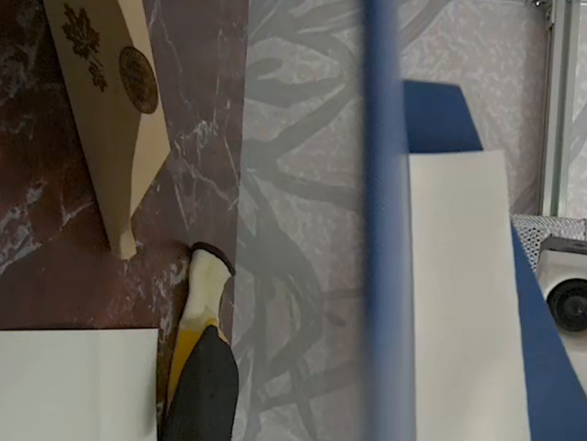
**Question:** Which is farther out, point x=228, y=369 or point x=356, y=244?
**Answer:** point x=356, y=244

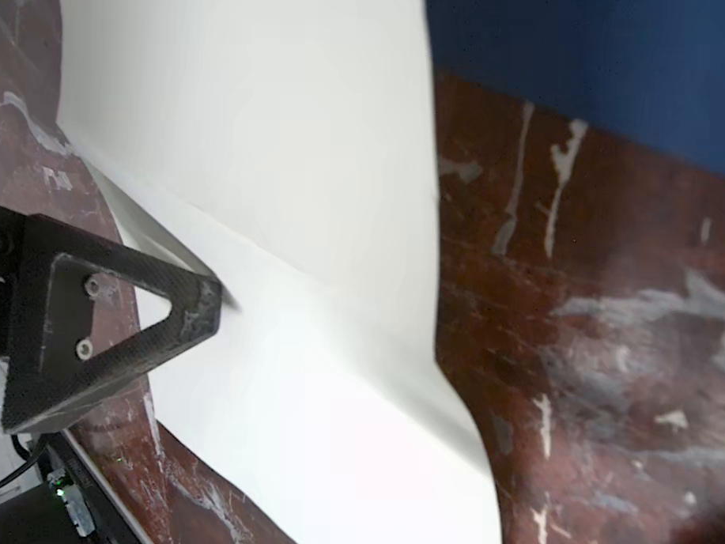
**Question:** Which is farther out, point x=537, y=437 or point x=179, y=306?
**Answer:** point x=179, y=306

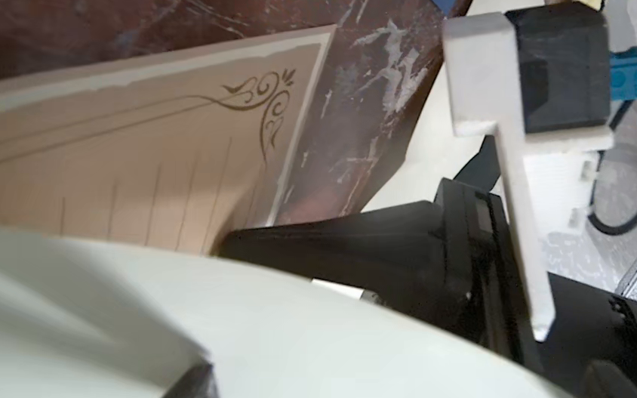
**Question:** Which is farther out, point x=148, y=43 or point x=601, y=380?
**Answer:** point x=148, y=43

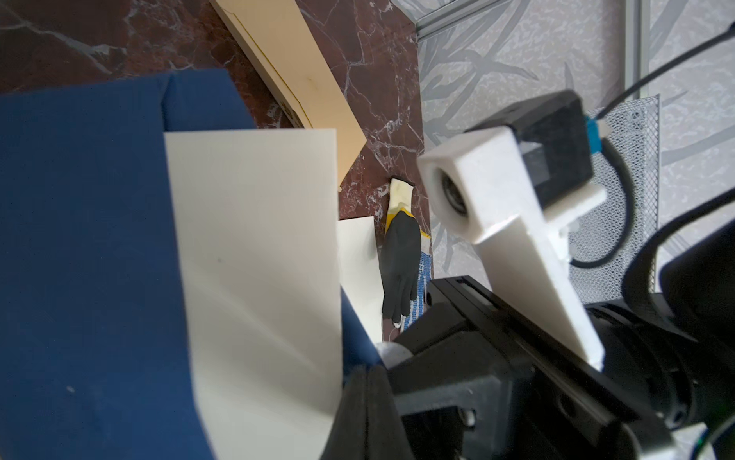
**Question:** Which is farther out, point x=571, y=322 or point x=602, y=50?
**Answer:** point x=602, y=50

